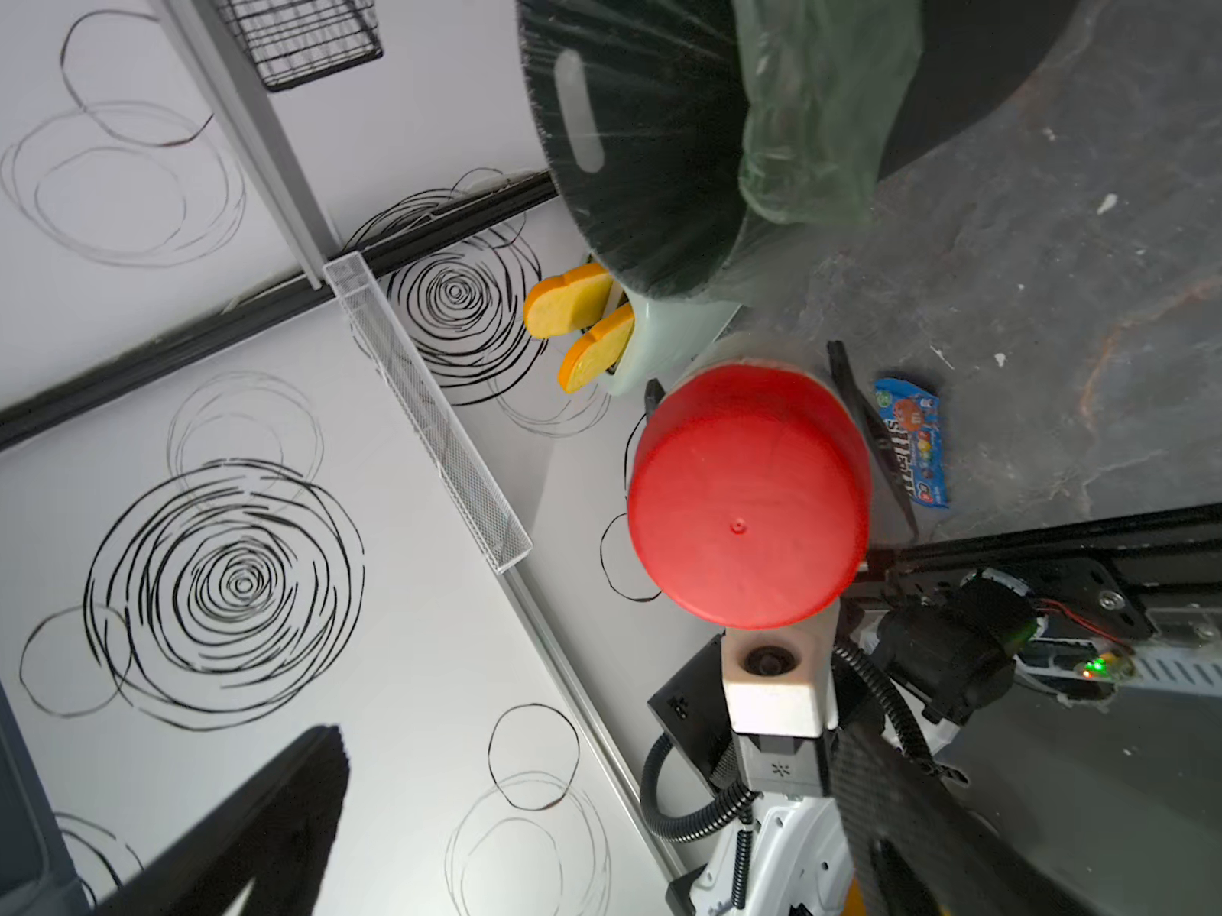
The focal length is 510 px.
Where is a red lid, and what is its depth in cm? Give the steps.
Position in the image: (749, 488)
Endpoints: (629, 490), (868, 503)
Size in the image = √((868 − 629)² + (503 − 490)²) = 239 px
Actual size ≈ 5.9 cm
Depth = focal length × actual size ÷ size in the image = 510 × 5.9 ÷ 239 = 12.6 cm
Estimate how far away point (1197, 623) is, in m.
0.37
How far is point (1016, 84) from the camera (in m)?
0.30
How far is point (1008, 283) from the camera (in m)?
0.37
